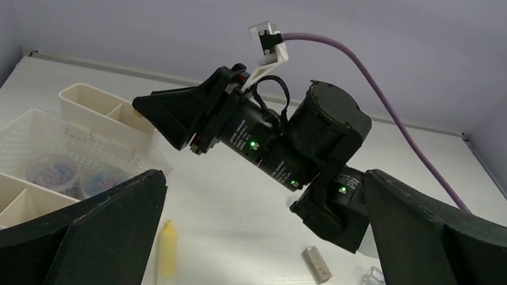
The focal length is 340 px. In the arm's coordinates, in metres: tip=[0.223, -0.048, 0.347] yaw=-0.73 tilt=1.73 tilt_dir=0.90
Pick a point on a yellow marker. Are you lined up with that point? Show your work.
Yellow marker: at (166, 276)
Going straight down, the gripper lands: below the picture
Gap right in the picture ≈ -0.032 m
Gap up in the picture ≈ 0.104 m
Picture right, in the arm's axes = (cos(yaw), sin(yaw)) = (cos(-0.73), sin(-0.73)) = (0.745, -0.667)
Picture up, in the arm's axes = (-sin(yaw), cos(yaw)) = (0.667, 0.745)
Move = gap right * picture right + gap up * picture up = -0.032 * (0.745, -0.667) + 0.104 * (0.667, 0.745) = (0.046, 0.099) m
Goal = tip + move = (0.223, -0.048) + (0.046, 0.099) = (0.269, 0.051) m
Length of the move = sqrt(0.046^2 + 0.099^2) = 0.109 m
Lined up (within 0.02 m)? 0.109 >= 0.02, so no
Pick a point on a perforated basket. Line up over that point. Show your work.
Perforated basket: at (37, 134)
Going straight down, the gripper lands: below the picture
Gap right in the picture ≈ -0.243 m
Gap up in the picture ≈ 0.239 m
Picture right, in the arm's axes = (cos(yaw), sin(yaw)) = (cos(-0.73), sin(-0.73)) = (0.745, -0.667)
Picture up, in the arm's axes = (-sin(yaw), cos(yaw)) = (0.667, 0.745)
Move = gap right * picture right + gap up * picture up = -0.243 * (0.745, -0.667) + 0.239 * (0.667, 0.745) = (-0.022, 0.340) m
Goal = tip + move = (0.223, -0.048) + (-0.022, 0.340) = (0.201, 0.292) m
Length of the move = sqrt((-0.022)^2 + 0.340^2) = 0.341 m
Lined up before the move (within 0.02 m)? 0.341 >= 0.02, so no
